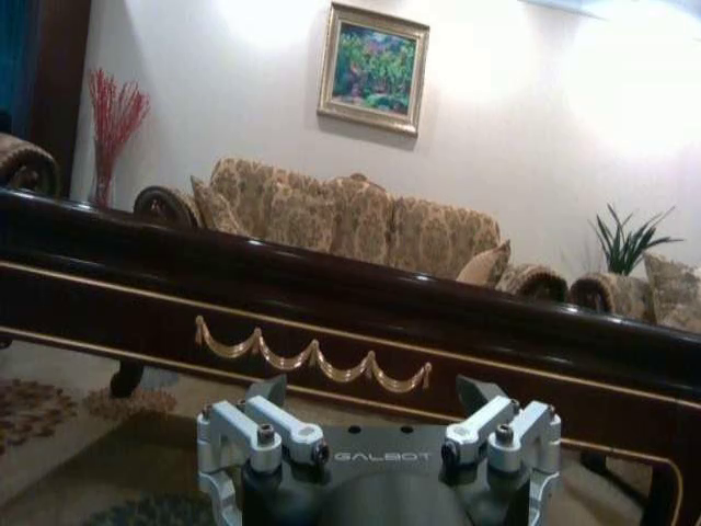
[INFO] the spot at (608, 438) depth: 0.677 meters
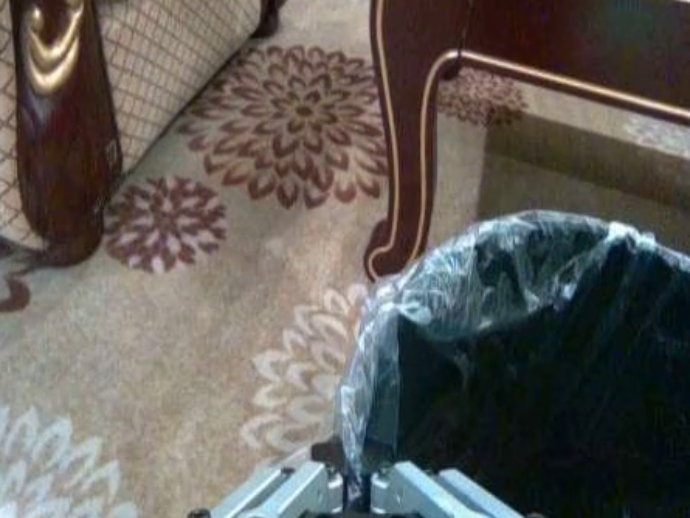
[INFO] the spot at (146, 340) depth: 0.725 meters
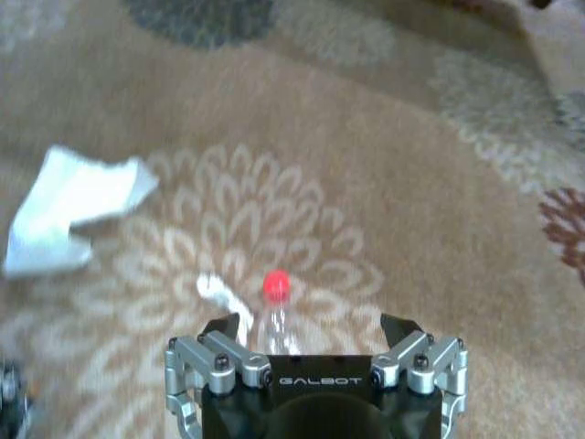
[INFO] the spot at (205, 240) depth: 0.407 meters
